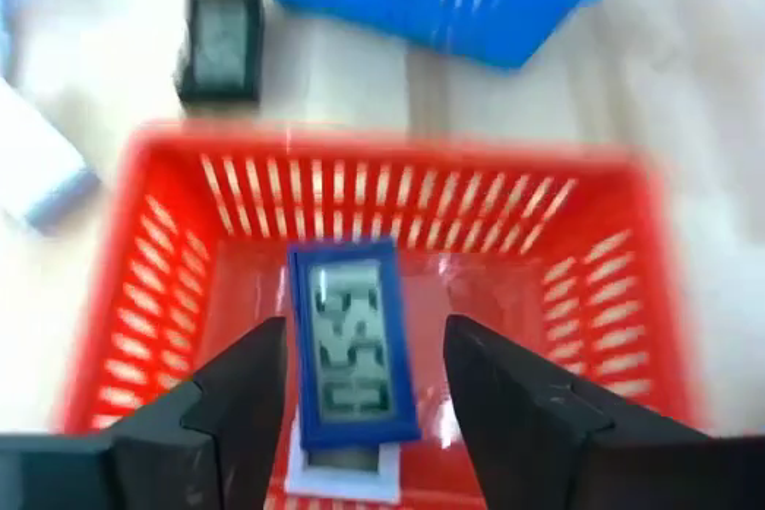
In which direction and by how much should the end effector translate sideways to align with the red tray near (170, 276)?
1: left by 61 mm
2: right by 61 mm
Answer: 1
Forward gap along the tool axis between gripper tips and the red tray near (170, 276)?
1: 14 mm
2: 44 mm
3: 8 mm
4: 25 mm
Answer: 2
